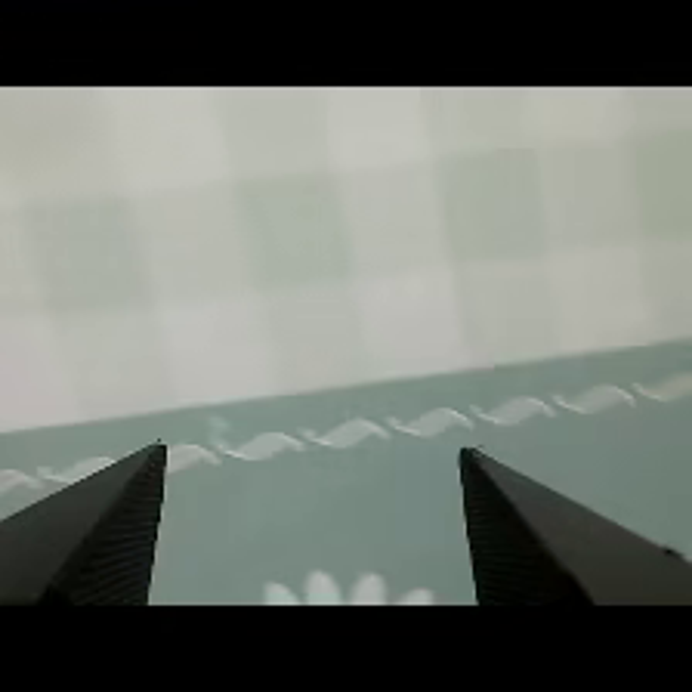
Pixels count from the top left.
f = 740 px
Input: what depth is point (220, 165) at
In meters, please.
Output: 0.27 m.
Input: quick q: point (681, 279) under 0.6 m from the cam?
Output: Yes.
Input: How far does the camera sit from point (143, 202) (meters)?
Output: 0.27 m.
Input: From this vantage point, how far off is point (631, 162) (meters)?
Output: 0.29 m.
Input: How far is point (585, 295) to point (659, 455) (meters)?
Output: 0.08 m.
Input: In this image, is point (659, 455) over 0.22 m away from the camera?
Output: Yes.
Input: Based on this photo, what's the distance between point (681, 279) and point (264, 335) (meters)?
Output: 0.17 m.
